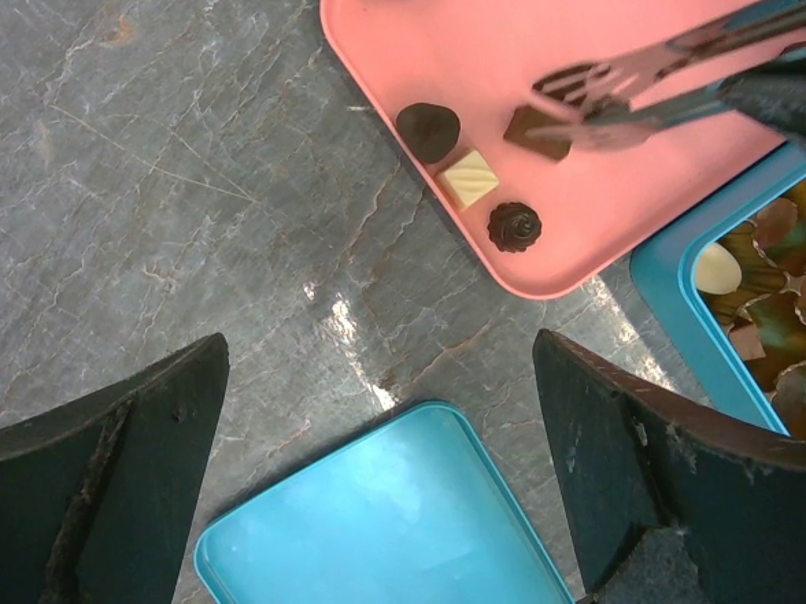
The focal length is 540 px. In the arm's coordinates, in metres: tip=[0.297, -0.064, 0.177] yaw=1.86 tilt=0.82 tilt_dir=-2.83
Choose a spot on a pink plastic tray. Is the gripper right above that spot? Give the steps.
Pink plastic tray: pixel (513, 14)
Where the gripper would land: (389, 292)
Offset right in the image ≈ 0.071 m
Offset up in the image ≈ 0.157 m
Image right, in the arm's axes = (cos(yaw), sin(yaw)) = (cos(1.86), sin(1.86)) = (-0.285, 0.958)
Image up, in the arm's axes = (-sin(yaw), cos(yaw)) = (-0.958, -0.285)
Move = offset right · image right + offset up · image up = 0.071 · (-0.285, 0.958) + 0.157 · (-0.958, -0.285) = (-0.171, 0.023) m
Goal = tip + move = (0.297, -0.064) + (-0.171, 0.023) = (0.126, -0.041) m
Distance to move = √((-0.171)² + 0.023²) = 0.173 m
Lined up (within 0.02 m)? 0.173 ≥ 0.02, so no
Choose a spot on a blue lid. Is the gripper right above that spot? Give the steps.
Blue lid: pixel (407, 515)
Where the gripper would land: (389, 292)
Offset right in the image ≈ 0.010 m
Offset up in the image ≈ -0.137 m
Image right, in the arm's axes = (cos(yaw), sin(yaw)) = (cos(1.86), sin(1.86)) = (-0.285, 0.958)
Image up, in the arm's axes = (-sin(yaw), cos(yaw)) = (-0.958, -0.285)
Move = offset right · image right + offset up · image up = 0.010 · (-0.285, 0.958) + (-0.137) · (-0.958, -0.285) = (0.128, 0.049) m
Goal = tip + move = (0.297, -0.064) + (0.128, 0.049) = (0.425, -0.015) m
Distance to move = √(0.128² + 0.049²) = 0.137 m
Lined up (within 0.02 m)? 0.137 ≥ 0.02, so no
